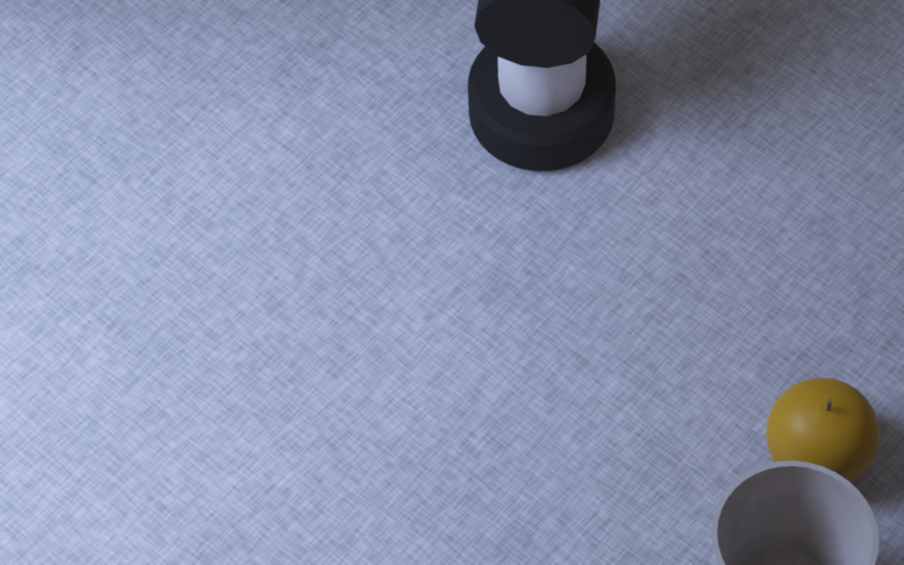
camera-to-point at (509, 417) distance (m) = 1.35
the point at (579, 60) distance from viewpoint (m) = 1.38
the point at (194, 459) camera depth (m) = 1.34
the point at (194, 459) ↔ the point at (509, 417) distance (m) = 0.18
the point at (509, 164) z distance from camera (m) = 1.43
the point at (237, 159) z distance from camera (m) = 1.44
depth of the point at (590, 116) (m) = 1.41
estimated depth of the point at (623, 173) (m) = 1.43
